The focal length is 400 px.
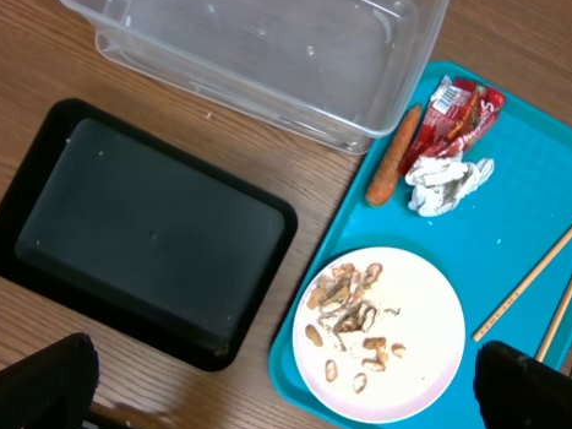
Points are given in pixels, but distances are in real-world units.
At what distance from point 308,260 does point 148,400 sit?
225 millimetres

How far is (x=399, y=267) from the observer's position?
432mm

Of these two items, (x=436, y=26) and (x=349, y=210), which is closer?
(x=436, y=26)

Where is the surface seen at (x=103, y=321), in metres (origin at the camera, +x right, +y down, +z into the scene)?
(-0.191, 0.112, 0.415)

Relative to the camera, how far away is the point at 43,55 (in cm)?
42.2

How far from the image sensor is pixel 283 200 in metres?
0.438

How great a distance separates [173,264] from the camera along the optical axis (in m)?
0.424

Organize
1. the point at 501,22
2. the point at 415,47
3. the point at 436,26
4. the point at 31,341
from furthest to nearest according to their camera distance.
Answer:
the point at 501,22, the point at 31,341, the point at 415,47, the point at 436,26

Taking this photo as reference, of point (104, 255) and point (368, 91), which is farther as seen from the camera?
point (368, 91)

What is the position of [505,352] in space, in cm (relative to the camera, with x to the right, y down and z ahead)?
(4.7, 2.9, 8.4)

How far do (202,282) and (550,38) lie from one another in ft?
1.622

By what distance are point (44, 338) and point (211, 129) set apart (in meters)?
0.281

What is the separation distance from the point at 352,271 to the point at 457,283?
12.5 centimetres

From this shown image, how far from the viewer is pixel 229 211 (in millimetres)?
430

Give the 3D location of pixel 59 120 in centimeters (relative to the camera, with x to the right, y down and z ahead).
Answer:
(-22.8, -9.4, 39.9)

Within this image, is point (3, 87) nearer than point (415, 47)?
No

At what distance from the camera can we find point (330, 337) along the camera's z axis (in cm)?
42.9

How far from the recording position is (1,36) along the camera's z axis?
1.377 ft

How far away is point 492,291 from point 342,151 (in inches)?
9.24

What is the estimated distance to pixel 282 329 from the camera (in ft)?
1.398

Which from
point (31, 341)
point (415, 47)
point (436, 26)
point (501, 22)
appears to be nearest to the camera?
point (436, 26)

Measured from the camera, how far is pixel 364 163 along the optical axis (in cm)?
43.2

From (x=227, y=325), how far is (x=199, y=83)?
259 mm
